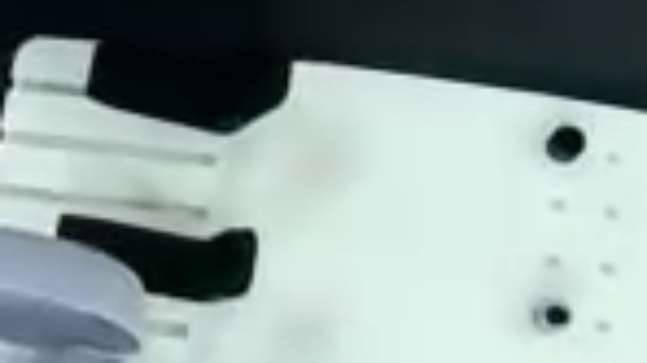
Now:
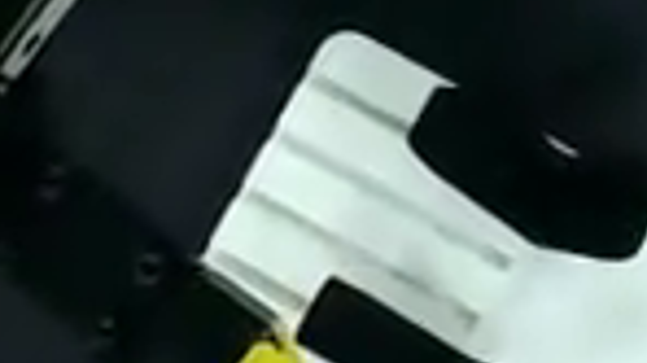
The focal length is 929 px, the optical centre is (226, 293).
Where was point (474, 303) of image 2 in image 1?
[198, 201]
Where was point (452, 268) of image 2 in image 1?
[171, 181]
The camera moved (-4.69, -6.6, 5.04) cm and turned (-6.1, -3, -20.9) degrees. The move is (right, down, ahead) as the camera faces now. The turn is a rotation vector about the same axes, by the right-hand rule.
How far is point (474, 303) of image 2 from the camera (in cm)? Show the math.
In image 1: (198, 201)
Lens distortion: too large to triangulate
Depth ≈ 25.9 cm
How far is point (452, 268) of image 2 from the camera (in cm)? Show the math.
In image 1: (171, 181)
Lens distortion: small
With the camera's turn undone = (171, 181) rotated by (6.1, 3, 20.9) degrees = (281, 77)
Shift in y = 77 - 268 = -191 px
Pixels from centre = 77 - 293 = -216 px
Depth = (focal length × move down - pixels from centre × move ahead) / shift = (929 × (-6.6) - (-216) × 5.04) / (-191) = (-6131.4 - (-1088.64)) / (-191) = -5042.76 / (-191) = 26.4 cm
